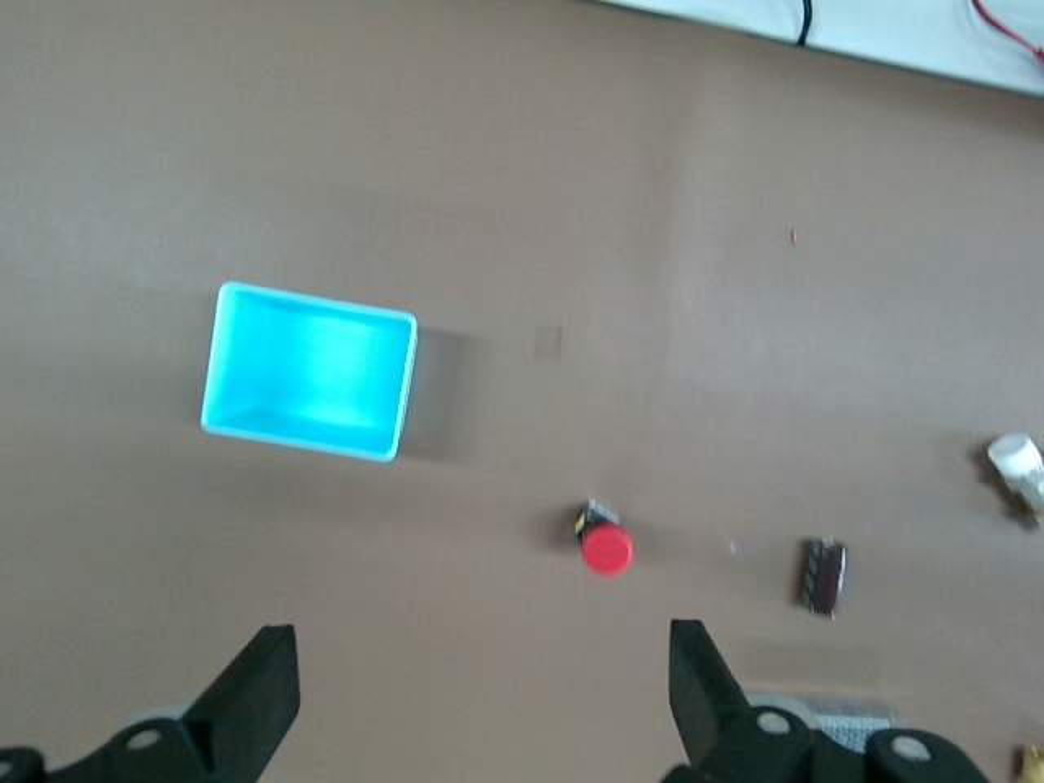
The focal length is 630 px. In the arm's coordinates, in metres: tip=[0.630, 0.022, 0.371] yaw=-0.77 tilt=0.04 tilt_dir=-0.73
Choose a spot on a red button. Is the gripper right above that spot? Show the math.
Red button: pixel (607, 547)
Spot straight below the gripper: (499, 433)
Offset right in the image: about 0.080 m
Offset up in the image: about -0.078 m
Image right, in the arm's axes = (cos(yaw), sin(yaw)) = (cos(-0.77), sin(-0.77)) = (0.718, -0.696)
Image up, in the arm's axes = (-sin(yaw), cos(yaw)) = (0.696, 0.718)
Move = offset right * image right + offset up * image up = 0.080 * (0.718, -0.696) + (-0.078) * (0.696, 0.718) = (0.003, -0.112) m
Goal = tip + move = (0.630, 0.022) + (0.003, -0.112) = (0.633, -0.090) m
Distance to move = sqrt(0.003^2 + (-0.112)^2) = 0.112 m
Lined up (within 0.02 m)? 0.112 >= 0.02, so no
